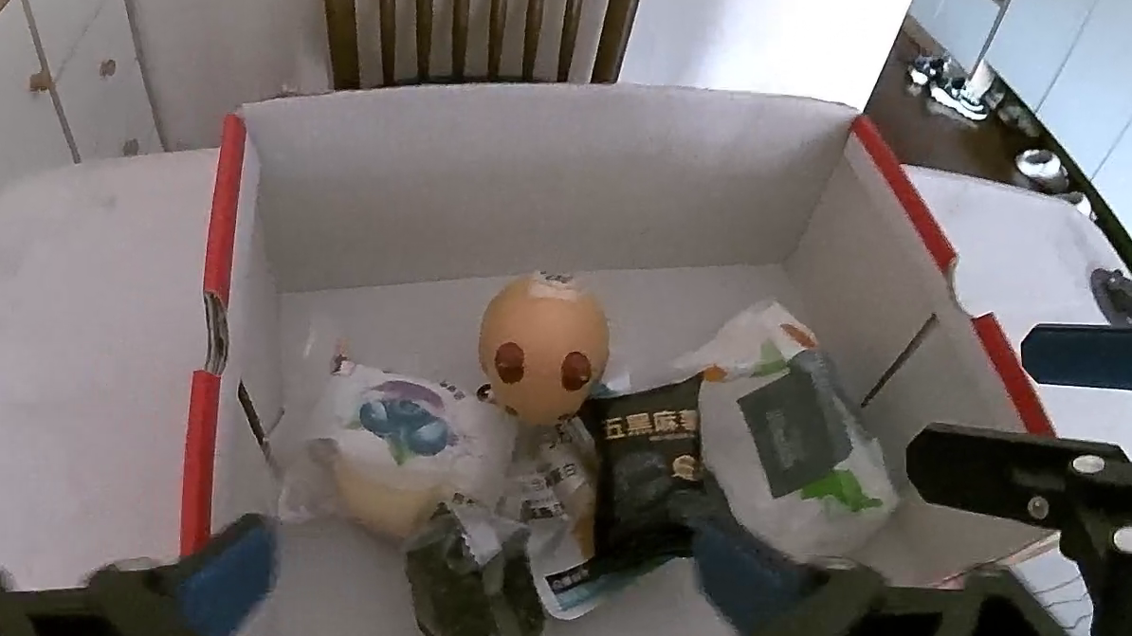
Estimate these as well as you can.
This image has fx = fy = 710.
1. Suppose a straight sweep across the picture passes the wrapped bun and then the black packet at pixel (644, 470). Does it end on the left or right side?
right
2. Sweeping across the image from its left edge, which of the black packet at pixel (644, 470) or the wrapped bun would the gripper draw level with first?
the wrapped bun
